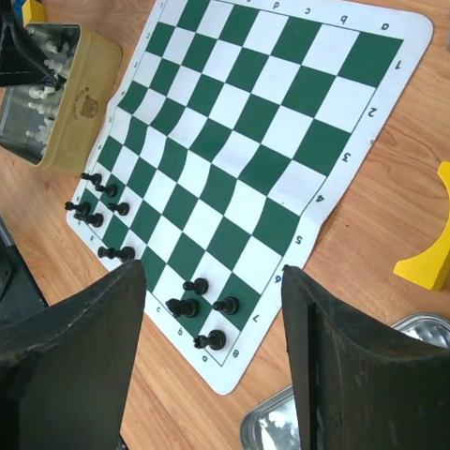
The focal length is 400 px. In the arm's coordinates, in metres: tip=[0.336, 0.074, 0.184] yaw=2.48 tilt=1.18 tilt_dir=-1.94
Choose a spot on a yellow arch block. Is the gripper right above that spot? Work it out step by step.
Yellow arch block: at (423, 269)
Going straight down, the gripper lands at: (360, 288)
Error right in the image ≈ 0.047 m
Error up in the image ≈ 0.008 m
Image right, in the arm's axes = (cos(yaw), sin(yaw)) = (cos(2.48), sin(2.48)) = (-0.789, 0.614)
Image up, in the arm's axes = (-sin(yaw), cos(yaw)) = (-0.614, -0.789)
Move = error right · image right + error up · image up = 0.047 · (-0.789, 0.614) + 0.008 · (-0.614, -0.789) = (-0.042, 0.023) m
New position = tip + move = (0.336, 0.074) + (-0.042, 0.023) = (0.294, 0.097) m
Length of the move = √((-0.042)² + 0.023²) = 0.048 m
Lined up (within 0.02 m)? 0.048 ≥ 0.02, so no
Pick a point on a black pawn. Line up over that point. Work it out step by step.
Black pawn: at (213, 341)
Going straight down, the gripper lands at: (360, 288)
Error right in the image ≈ -0.125 m
Error up in the image ≈ -0.041 m
Image right, in the arm's axes = (cos(yaw), sin(yaw)) = (cos(2.48), sin(2.48)) = (-0.789, 0.614)
Image up, in the arm's axes = (-sin(yaw), cos(yaw)) = (-0.614, -0.789)
Move = error right · image right + error up · image up = -0.125 · (-0.789, 0.614) + (-0.041) · (-0.614, -0.789) = (0.124, -0.044) m
New position = tip + move = (0.336, 0.074) + (0.124, -0.044) = (0.460, 0.030) m
Length of the move = √(0.124² + (-0.044)²) = 0.132 m
Lined up to begin with (within 0.02 m)? 0.132 ≥ 0.02, so no
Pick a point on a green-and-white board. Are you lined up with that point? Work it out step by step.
Green-and-white board: at (252, 103)
Going straight down, the gripper lands at: (360, 288)
Error right in the image ≈ -0.086 m
Error up in the image ≈ 0.169 m
Image right, in the arm's axes = (cos(yaw), sin(yaw)) = (cos(2.48), sin(2.48)) = (-0.789, 0.614)
Image up, in the arm's axes = (-sin(yaw), cos(yaw)) = (-0.614, -0.789)
Move = error right · image right + error up · image up = -0.086 · (-0.789, 0.614) + 0.169 · (-0.614, -0.789) = (-0.036, -0.186) m
New position = tip + move = (0.336, 0.074) + (-0.036, -0.186) = (0.300, -0.112) m
Length of the move = √((-0.036)² + (-0.186)²) = 0.189 m
Lined up (within 0.02 m)? 0.189 ≥ 0.02, so no
